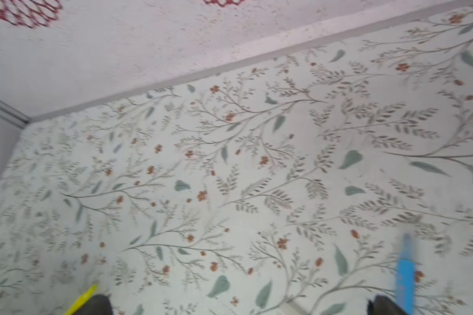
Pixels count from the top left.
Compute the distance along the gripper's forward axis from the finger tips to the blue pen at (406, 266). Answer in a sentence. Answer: The along-axis distance from the fingertips to the blue pen at (406, 266) works out to 13.3 cm.
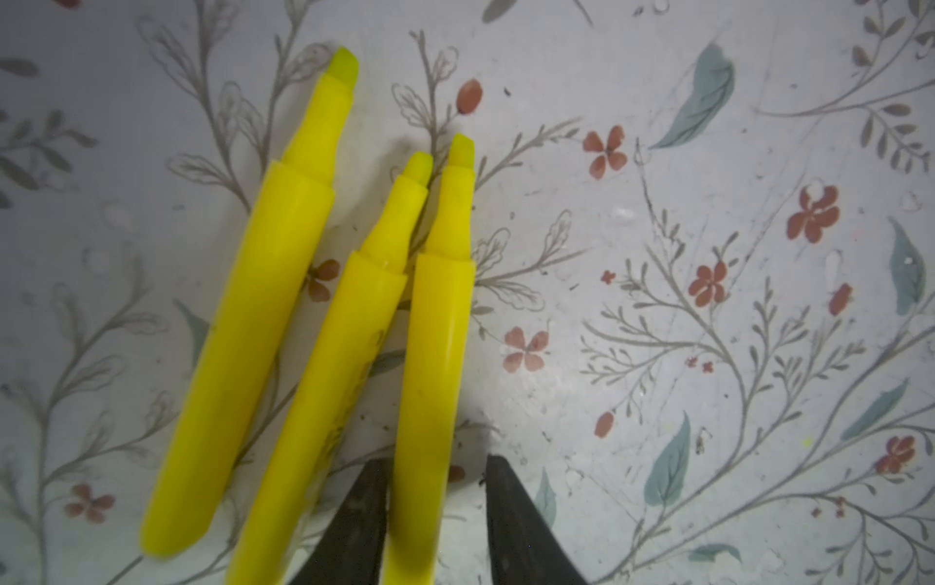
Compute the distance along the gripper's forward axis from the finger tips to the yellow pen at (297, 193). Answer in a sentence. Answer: The along-axis distance from the fingertips to the yellow pen at (297, 193) works out to 1.1 cm.
